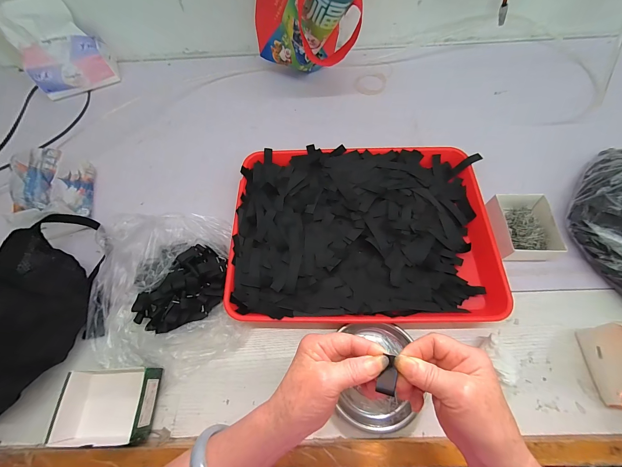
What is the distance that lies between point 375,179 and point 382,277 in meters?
0.166

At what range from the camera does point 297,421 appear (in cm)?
22.4

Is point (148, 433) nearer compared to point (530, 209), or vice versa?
point (148, 433)

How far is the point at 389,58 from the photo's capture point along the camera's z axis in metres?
0.653

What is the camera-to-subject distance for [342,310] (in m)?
0.381

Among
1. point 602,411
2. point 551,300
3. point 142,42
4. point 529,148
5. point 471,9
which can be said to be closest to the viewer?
point 602,411

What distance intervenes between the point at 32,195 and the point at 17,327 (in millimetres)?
221

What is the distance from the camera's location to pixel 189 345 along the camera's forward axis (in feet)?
1.241

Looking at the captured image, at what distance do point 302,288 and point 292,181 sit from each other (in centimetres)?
19.8

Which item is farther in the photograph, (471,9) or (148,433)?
(471,9)

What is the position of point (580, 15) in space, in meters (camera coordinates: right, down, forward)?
(0.587, -0.474, 0.592)

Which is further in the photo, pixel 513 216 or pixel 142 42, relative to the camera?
pixel 142 42

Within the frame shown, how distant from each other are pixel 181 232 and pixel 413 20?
0.676m

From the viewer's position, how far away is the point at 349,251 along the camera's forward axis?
1.369ft

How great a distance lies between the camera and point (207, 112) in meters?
0.569

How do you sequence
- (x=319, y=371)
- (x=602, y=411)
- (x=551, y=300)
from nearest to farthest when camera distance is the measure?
(x=319, y=371) → (x=602, y=411) → (x=551, y=300)

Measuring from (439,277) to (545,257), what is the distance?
177 millimetres

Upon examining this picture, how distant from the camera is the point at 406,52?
2.148ft

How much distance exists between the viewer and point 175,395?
14.39 inches

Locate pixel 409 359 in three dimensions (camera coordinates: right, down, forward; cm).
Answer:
(8.8, 11.3, 24.3)

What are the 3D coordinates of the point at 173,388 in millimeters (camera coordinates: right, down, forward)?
(-185, 209, 369)

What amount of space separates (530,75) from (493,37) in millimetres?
136

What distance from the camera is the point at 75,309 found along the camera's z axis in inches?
15.19
